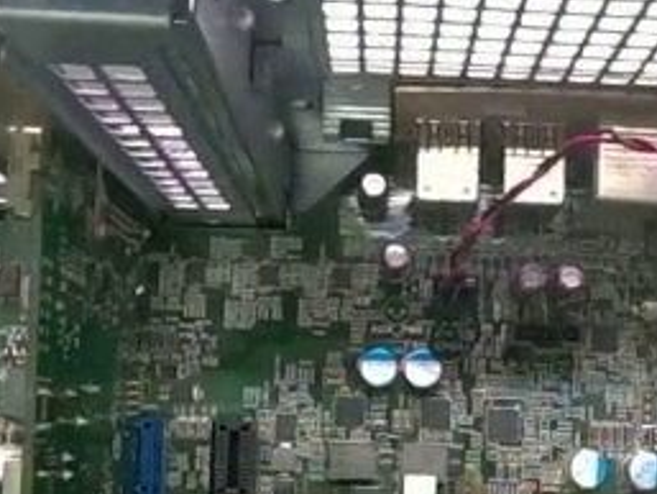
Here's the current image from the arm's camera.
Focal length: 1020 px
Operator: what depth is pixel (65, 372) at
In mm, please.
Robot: 164 millimeters
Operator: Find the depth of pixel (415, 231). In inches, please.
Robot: 8.8 inches
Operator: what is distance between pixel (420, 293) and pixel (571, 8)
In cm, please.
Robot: 8.1 centimeters
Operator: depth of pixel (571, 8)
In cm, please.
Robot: 15.9 centimeters
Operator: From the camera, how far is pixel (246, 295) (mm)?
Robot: 225 millimeters
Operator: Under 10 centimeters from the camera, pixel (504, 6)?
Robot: Nope
